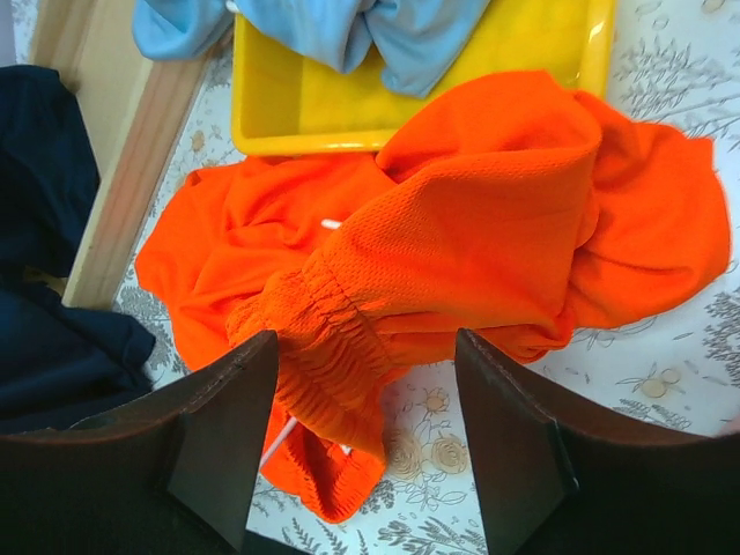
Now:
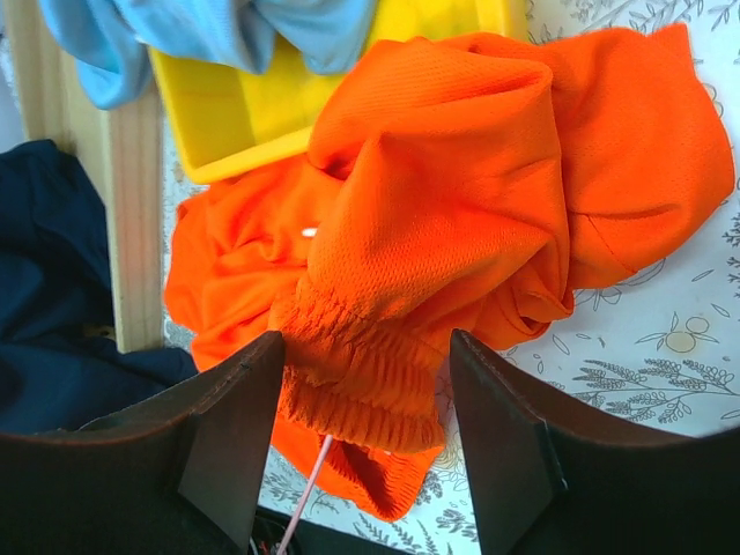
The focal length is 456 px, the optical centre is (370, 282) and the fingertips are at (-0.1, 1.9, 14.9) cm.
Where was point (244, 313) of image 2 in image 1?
[245, 287]
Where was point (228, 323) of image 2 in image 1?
[226, 292]
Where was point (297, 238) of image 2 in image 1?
[319, 228]
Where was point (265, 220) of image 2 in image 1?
[291, 205]
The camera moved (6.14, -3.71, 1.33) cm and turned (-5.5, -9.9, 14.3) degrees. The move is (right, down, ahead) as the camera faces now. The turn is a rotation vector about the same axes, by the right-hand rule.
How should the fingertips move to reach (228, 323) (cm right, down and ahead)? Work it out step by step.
Match in image 1: (226, 292)
Lens distortion: small
Without the rotation = (226, 292) rotated by (5.5, 9.9, -14.3) degrees = (310, 273)
Shift in x = 310 - 228 = 82 px
Pixels from centre = 310 - 370 = -60 px
Depth = (focal length * move right - pixels from centre * move ahead) / shift = (456 * 6.14 - (-60) * 1.33) / 82 = (2799.84 - (-79.8)) / 82 = 2879.64 / 82 = 35.1 cm
Right of the camera = (x - centre x) * depth / focal length = (228 - 370) * 35.1 / 456 = -10.9 cm
Down from the camera = (y - centre y) * depth / focal length = (323 - 282) * 35.1 / 456 = 3.2 cm
From the fingertips = (right, down, depth) - fingertips = (-10.9, 3.2, 35.1) - (-0.1, 1.9, 14.9) = (-10.8, 1.3, 20.2) cm
Between the fingers? no
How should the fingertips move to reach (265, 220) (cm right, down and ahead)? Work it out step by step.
Match in image 1: (291, 205)
Lens distortion: small
Without the rotation = (291, 205) rotated by (5.5, 9.9, -14.3) degrees = (347, 174)
Shift in x = 347 - 265 = 82 px
Pixels from centre = 347 - 370 = -23 px
Depth = (focal length * move right - pixels from centre * move ahead) / shift = (456 * 6.14 - (-23) * 1.33) / 82 = (2799.84 - (-30.59)) / 82 = 2830.43 / 82 = 34.5 cm
Right of the camera = (x - centre x) * depth / focal length = (265 - 370) * 34.5 / 456 = -7.9 cm
Down from the camera = (y - centre y) * depth / focal length = (220 - 282) * 34.5 / 456 = -4.7 cm
From the fingertips = (right, down, depth) - fingertips = (-7.9, -4.7, 34.5) - (-0.1, 1.9, 14.9) = (-7.8, -6.6, 19.6) cm
Between the fingers? no
